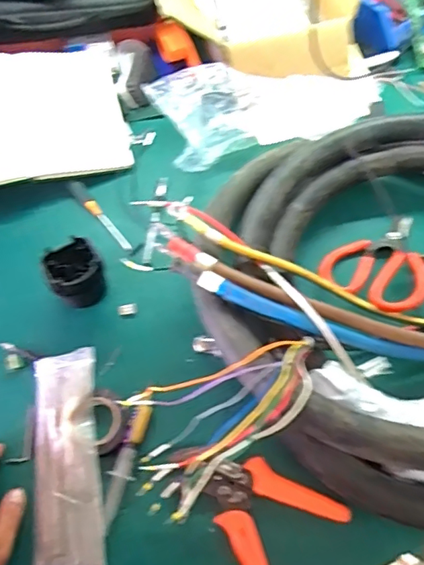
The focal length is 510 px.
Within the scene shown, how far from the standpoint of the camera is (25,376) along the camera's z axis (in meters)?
0.637

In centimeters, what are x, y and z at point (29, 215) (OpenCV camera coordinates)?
(-28.1, -10.5, 78.2)

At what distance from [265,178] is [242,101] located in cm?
13.5

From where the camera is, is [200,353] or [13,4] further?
[13,4]

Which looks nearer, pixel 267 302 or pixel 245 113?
pixel 267 302

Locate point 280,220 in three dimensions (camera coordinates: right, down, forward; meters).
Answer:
(0.089, -0.081, 0.661)

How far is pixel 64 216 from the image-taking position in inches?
29.81

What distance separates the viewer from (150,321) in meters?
0.670

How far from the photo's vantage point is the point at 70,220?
751 mm

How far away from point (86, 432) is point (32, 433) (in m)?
0.070

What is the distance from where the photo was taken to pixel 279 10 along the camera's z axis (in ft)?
2.888

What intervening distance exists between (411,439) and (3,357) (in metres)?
0.471

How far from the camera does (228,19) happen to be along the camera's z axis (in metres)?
0.895

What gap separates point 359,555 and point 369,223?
0.404 meters

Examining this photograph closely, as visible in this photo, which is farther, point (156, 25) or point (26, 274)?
point (156, 25)

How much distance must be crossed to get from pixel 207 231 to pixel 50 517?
34.9 centimetres

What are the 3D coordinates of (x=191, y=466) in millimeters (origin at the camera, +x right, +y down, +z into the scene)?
(-21, 186, 538)

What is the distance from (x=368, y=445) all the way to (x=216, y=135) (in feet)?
1.645

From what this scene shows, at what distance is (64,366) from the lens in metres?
0.612

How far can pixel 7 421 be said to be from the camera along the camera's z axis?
25.34 inches

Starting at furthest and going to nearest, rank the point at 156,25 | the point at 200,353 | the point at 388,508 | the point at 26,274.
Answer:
1. the point at 156,25
2. the point at 26,274
3. the point at 200,353
4. the point at 388,508

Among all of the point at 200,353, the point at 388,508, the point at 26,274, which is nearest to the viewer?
the point at 388,508

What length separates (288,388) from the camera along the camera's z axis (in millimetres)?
510
